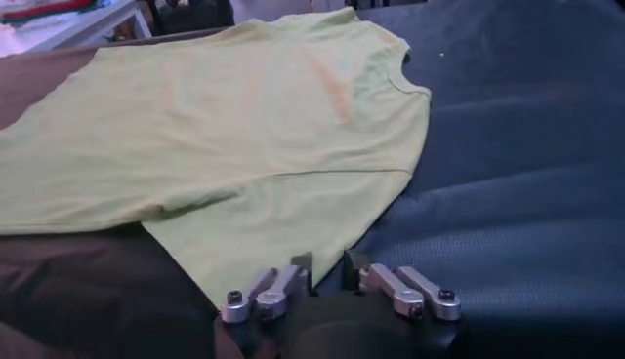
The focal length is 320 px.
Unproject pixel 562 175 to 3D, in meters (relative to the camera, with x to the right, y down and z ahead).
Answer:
(0.208, -0.008, 0.266)

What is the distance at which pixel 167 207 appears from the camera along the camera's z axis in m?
0.291

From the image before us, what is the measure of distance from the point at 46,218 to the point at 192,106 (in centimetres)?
21.3

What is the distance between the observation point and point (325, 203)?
0.278m

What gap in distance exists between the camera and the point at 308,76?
45.2cm

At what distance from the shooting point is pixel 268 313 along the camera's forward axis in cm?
15.4

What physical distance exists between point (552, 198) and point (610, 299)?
0.083 meters

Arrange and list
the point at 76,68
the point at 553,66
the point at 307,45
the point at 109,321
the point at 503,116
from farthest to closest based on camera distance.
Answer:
the point at 76,68
the point at 307,45
the point at 553,66
the point at 503,116
the point at 109,321

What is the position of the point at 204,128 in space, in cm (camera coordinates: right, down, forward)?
(-13.4, -6.9, 39.4)

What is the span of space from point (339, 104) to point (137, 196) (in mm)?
244

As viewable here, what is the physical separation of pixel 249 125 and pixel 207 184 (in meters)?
0.106

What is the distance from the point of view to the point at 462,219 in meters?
0.249

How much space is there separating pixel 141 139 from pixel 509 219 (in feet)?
1.331

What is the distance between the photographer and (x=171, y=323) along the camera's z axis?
0.224 meters

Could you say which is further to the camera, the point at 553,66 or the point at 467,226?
the point at 553,66

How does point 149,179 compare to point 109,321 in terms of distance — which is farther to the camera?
point 149,179

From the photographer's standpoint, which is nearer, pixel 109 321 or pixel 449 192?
pixel 109 321

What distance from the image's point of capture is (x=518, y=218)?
24.3cm

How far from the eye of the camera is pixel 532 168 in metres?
0.278

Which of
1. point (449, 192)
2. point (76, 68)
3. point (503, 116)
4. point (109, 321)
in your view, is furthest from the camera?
point (76, 68)

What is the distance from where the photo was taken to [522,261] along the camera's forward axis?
0.218m

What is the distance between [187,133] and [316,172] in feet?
0.609

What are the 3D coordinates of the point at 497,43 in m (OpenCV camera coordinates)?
(0.259, -0.199, 0.448)
